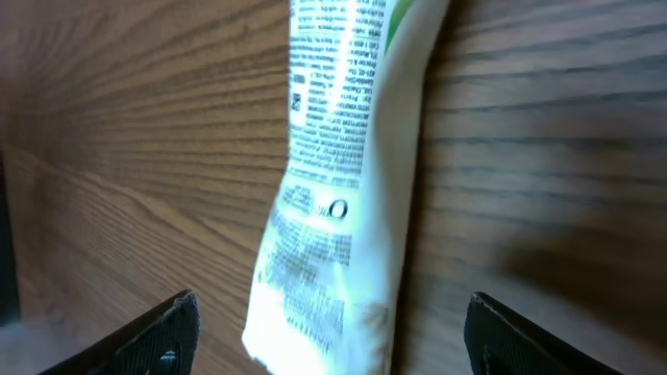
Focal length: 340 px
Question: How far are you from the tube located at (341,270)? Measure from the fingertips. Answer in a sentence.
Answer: Right now, the tube located at (341,270) is 20 millimetres from the gripper tips.

